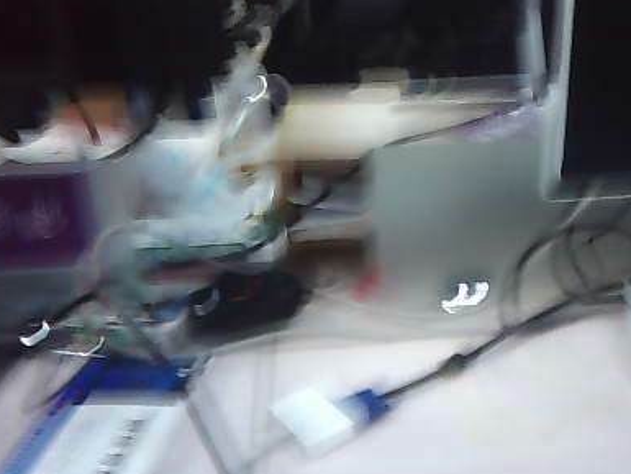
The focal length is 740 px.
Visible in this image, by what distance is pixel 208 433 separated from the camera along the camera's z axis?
0.567 m

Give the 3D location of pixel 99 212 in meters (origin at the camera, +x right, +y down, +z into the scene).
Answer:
(-0.178, -0.020, 0.651)

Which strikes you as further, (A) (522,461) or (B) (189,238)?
(B) (189,238)

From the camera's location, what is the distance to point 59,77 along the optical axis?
0.681 metres

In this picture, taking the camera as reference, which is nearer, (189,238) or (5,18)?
(5,18)

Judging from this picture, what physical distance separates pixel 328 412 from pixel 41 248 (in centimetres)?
28.6

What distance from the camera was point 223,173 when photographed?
2.641 feet

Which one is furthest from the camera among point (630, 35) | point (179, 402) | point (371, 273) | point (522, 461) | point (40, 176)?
point (371, 273)

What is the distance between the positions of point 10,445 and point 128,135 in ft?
1.018

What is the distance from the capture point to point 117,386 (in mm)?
596

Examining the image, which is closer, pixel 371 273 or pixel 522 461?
pixel 522 461

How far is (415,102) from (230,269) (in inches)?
12.19

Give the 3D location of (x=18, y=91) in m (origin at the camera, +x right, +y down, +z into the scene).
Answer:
(-0.252, -0.125, 0.684)

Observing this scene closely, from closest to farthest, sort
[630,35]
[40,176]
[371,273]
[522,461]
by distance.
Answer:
[630,35]
[522,461]
[40,176]
[371,273]

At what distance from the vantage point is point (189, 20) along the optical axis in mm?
674

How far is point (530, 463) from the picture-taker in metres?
0.504

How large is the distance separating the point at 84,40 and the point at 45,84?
51 mm

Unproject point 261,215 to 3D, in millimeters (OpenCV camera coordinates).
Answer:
(-53, -21, 752)

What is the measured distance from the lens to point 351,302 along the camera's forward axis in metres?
0.721

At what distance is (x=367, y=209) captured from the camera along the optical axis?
0.664 m

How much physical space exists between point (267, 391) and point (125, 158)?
0.284 metres

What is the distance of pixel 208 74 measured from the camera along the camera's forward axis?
696 millimetres

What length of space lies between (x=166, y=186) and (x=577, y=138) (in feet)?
1.440
